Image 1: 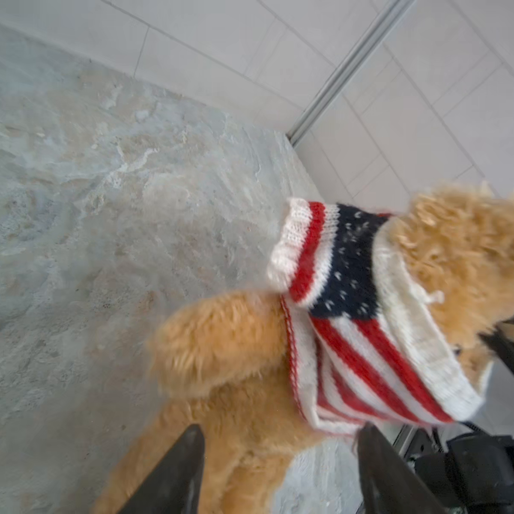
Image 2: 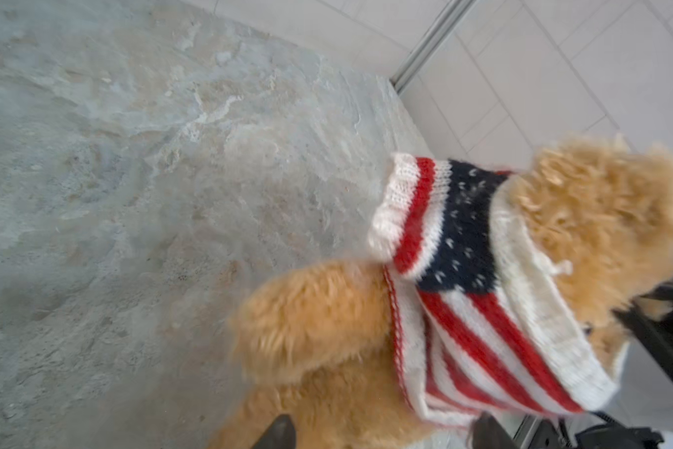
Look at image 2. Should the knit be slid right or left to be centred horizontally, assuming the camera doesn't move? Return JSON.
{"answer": "left"}

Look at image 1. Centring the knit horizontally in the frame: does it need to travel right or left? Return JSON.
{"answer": "left"}

